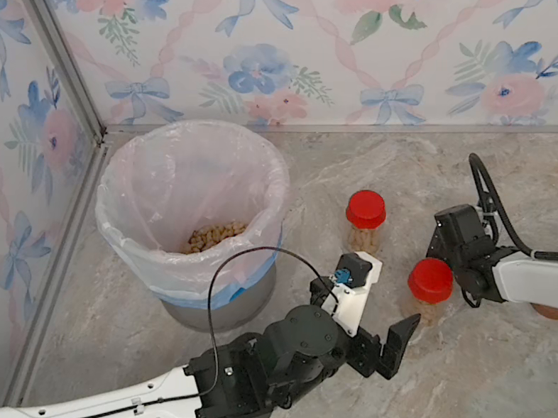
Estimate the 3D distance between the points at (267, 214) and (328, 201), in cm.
38.3
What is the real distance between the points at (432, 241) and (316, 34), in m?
0.477
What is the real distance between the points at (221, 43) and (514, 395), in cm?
84.8
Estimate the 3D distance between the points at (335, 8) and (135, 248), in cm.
61.2
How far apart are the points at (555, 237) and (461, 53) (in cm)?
42.1
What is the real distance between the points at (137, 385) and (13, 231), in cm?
57.7
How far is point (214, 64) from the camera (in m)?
1.132
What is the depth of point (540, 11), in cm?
104.1
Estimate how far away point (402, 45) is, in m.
1.097
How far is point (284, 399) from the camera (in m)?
0.570
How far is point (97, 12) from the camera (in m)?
1.038
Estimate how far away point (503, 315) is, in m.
0.952
